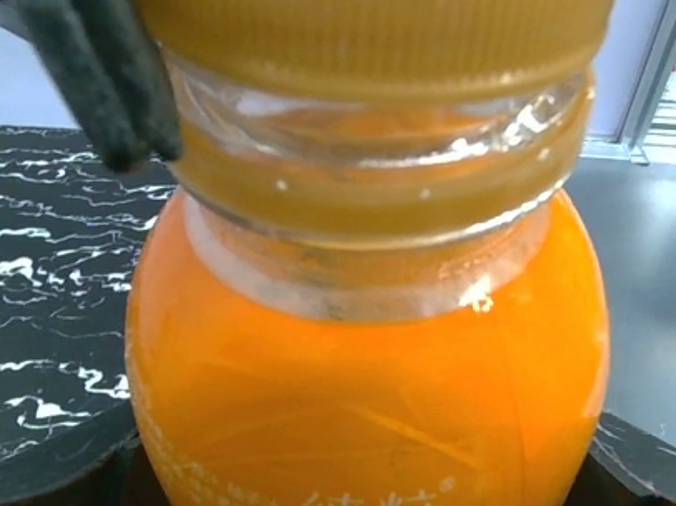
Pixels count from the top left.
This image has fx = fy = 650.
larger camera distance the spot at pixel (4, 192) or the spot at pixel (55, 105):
The spot at pixel (55, 105).
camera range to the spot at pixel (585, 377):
7.4 centimeters.
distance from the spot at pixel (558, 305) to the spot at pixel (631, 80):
84.0 centimeters.
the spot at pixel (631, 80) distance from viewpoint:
80.3 centimeters.
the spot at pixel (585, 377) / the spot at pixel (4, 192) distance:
78.2 centimeters.
